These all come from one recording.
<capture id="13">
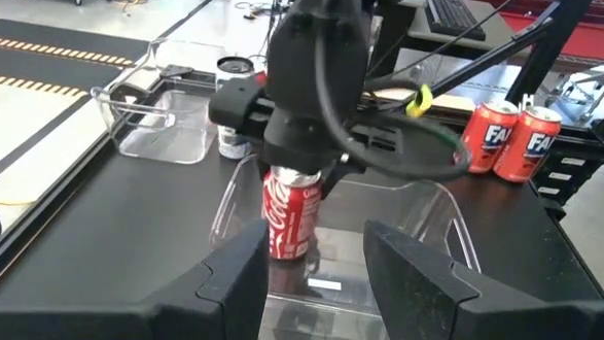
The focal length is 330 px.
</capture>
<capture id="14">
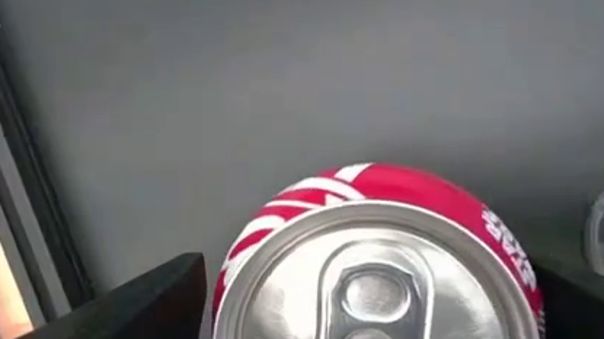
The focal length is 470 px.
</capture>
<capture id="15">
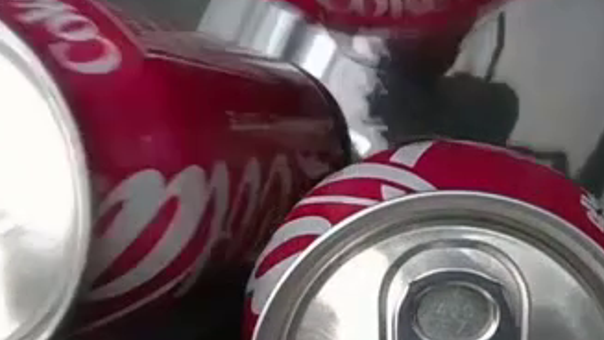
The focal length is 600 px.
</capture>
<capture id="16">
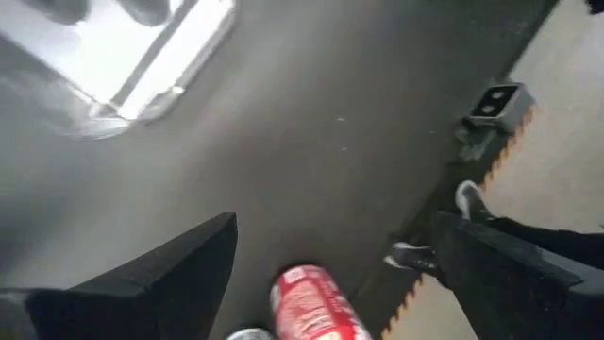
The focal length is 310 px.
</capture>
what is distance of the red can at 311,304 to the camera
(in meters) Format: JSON {"estimate_m": 0.243}
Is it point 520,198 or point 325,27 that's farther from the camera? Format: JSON {"estimate": "point 520,198"}
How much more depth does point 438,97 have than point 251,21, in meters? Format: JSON {"estimate_m": 0.051}
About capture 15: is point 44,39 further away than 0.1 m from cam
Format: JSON {"estimate": false}
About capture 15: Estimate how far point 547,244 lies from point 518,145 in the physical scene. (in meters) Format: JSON {"estimate_m": 0.124}
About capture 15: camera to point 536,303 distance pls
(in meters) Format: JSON {"estimate_m": 0.071}
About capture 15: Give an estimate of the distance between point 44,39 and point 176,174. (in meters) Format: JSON {"estimate_m": 0.023}
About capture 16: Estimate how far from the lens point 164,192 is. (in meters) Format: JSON {"estimate_m": 0.284}
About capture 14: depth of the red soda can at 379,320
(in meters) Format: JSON {"estimate_m": 0.085}
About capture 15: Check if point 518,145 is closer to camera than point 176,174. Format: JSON {"estimate": false}
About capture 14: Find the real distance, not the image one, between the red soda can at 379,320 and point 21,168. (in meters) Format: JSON {"estimate_m": 0.195}
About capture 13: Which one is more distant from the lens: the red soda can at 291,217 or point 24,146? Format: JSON {"estimate": "point 24,146"}
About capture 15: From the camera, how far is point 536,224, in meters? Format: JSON {"estimate_m": 0.070}
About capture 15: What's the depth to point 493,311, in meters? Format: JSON {"estimate_m": 0.071}
